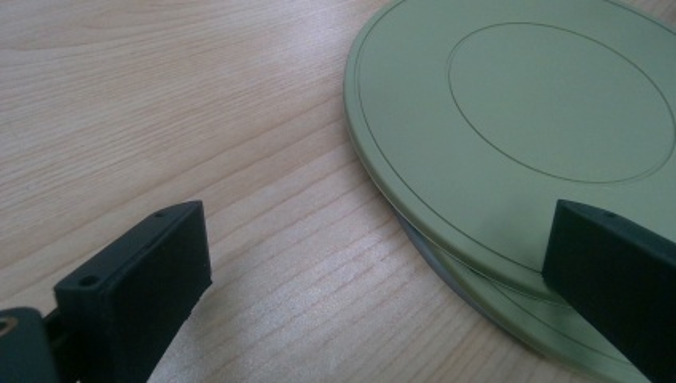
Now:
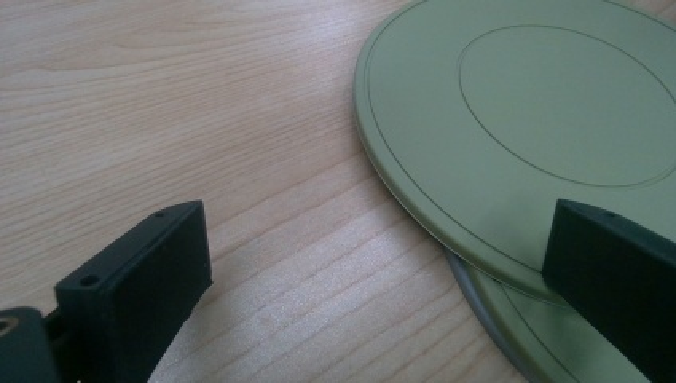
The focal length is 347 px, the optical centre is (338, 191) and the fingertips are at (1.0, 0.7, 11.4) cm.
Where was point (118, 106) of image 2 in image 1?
[86, 79]
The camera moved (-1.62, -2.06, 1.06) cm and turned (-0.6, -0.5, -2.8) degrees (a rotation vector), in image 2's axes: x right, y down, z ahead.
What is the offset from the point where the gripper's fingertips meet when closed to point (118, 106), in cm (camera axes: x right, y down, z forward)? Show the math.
In image 1: (86, 79)
Lens distortion: small
With the camera's turn undone = (86, 79) rotated by (0.6, 0.5, 2.8) degrees = (96, 64)
Shift in y = 64 - 106 = -42 px
Pixels from centre = 64 - 191 = -127 px
Depth = (focal length · move down - pixels from centre · move ahead) / shift = (347 · (-2.06) - (-127) · 1.06) / (-42) = (-714.82 - (-134.62)) / (-42) = -580.2 / (-42) = 13.8 cm
Right of the camera = (x - centre x) · depth / focal length = (118 - 338) · 13.8 / 347 = -8.7 cm
Down from the camera = (y - centre y) · depth / focal length = (106 - 191) · 13.8 / 347 = -3.4 cm
Offset = (right, down, depth) - fingertips = (-8.7, -3.4, 13.8) - (1.0, 0.7, 11.4) = (-9.7, -4.1, 2.4) cm
Would closing now pinch that exact spot? no
